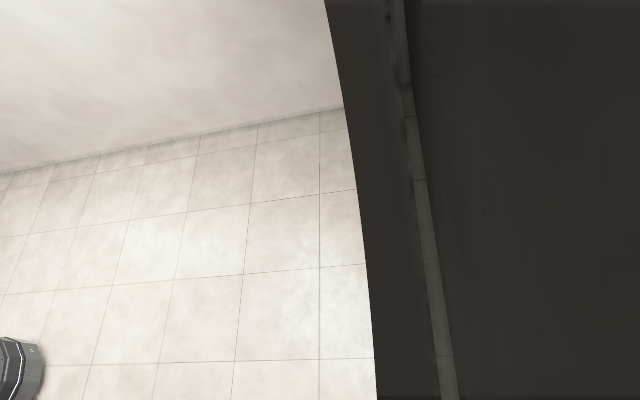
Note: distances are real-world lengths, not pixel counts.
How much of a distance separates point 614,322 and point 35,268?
11.789 ft

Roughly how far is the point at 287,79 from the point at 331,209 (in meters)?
0.923

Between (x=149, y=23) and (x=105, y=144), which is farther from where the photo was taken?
(x=105, y=144)

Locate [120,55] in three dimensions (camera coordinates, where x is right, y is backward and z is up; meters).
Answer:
(-1.242, -2.306, 0.900)

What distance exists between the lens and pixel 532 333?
0.986 feet

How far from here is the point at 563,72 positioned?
0.180m

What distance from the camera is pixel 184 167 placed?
289.8 centimetres

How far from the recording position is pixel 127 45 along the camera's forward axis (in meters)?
2.240

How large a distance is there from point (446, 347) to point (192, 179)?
81.61 inches

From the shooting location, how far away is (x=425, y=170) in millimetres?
2165

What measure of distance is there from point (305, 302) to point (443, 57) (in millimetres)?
1741

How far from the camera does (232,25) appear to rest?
6.948 ft

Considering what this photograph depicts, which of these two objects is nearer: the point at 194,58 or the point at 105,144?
the point at 194,58

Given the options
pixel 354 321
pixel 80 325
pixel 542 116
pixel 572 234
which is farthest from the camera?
pixel 80 325

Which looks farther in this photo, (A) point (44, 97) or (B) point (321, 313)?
(A) point (44, 97)

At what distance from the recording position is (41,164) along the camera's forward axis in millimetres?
3403

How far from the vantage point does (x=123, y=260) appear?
2.650m

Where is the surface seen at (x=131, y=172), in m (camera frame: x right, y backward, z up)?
(-1.549, -3.043, 0.226)

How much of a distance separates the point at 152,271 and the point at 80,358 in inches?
26.77

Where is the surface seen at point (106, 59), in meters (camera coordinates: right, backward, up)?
(-1.345, -2.334, 0.885)

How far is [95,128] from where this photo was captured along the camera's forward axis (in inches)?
115.77

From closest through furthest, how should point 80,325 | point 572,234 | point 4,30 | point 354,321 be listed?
point 572,234, point 354,321, point 4,30, point 80,325

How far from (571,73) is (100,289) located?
300.9 centimetres
